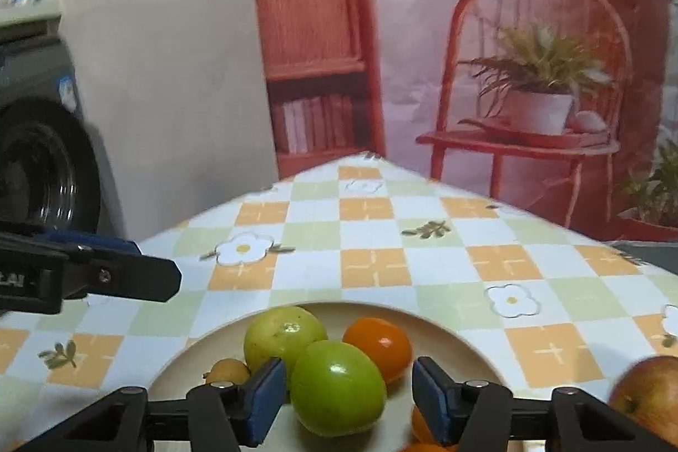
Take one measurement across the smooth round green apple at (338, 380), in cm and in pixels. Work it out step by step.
Real size ≈ 4.5 cm
Edges: (338, 341), (338, 436)
Apparent size = 436 - 341 = 95 px
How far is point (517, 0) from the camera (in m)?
0.60
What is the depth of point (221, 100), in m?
1.01
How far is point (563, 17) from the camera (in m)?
0.60
